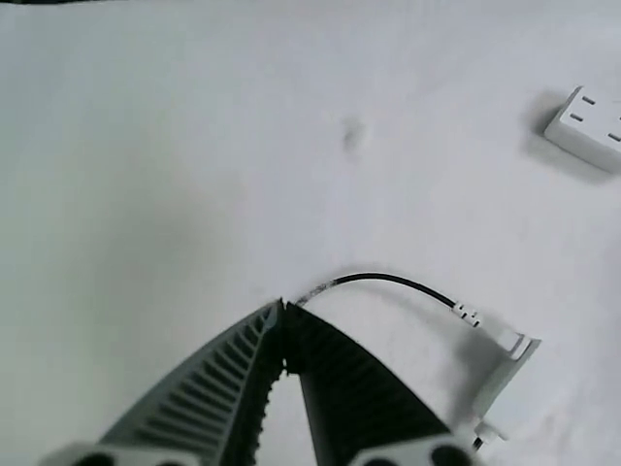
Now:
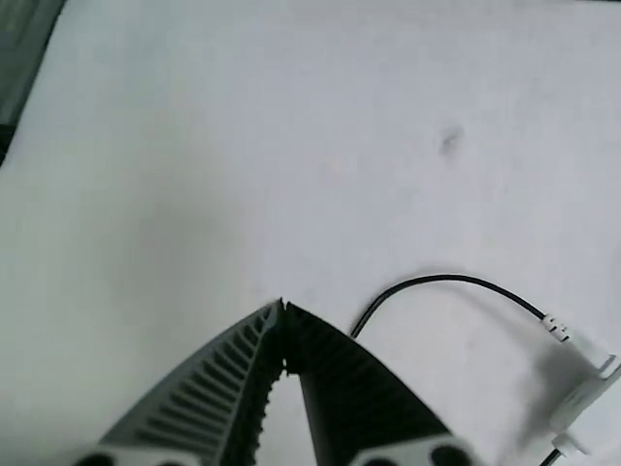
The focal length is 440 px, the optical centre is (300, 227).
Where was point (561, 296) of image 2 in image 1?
[473, 283]
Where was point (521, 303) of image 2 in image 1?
[435, 294]
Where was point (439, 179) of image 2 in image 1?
[347, 180]
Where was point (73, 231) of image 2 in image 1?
out of view
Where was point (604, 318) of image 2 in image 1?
[516, 300]
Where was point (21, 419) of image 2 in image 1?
out of view
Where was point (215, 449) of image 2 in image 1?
on the gripper
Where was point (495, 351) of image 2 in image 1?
[415, 344]
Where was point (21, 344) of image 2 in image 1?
out of view
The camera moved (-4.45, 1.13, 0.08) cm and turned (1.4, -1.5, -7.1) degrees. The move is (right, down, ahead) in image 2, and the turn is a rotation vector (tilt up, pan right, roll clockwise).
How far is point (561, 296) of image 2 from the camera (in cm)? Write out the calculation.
Same point in image 1: (473, 283)
Lens distortion: small
Without the rotation = (473, 283) rotated by (-1.4, 1.5, 7.1) degrees = (478, 317)
Shift in x = 478 - 561 = -83 px
Pixels from centre = 478 - 300 = 178 px
Depth = (focal length * move right - pixels from centre * move ahead) / shift = (440 * (-4.45) - 178 * 0.08) / (-83) = (-1958 - 14.24) / (-83) = -1972.24 / (-83) = 23.8 cm
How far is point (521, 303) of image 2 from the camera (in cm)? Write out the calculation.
Same point in image 1: (435, 294)
Lens distortion: small
Without the rotation = (435, 294) rotated by (-1.4, 1.5, 7.1) degrees = (438, 323)
Shift in x = 438 - 521 = -83 px
Pixels from centre = 438 - 300 = 138 px
Depth = (focal length * move right - pixels from centre * move ahead) / shift = (440 * (-4.45) - 138 * 0.08) / (-83) = (-1958 - 11.04) / (-83) = -1969.04 / (-83) = 23.7 cm
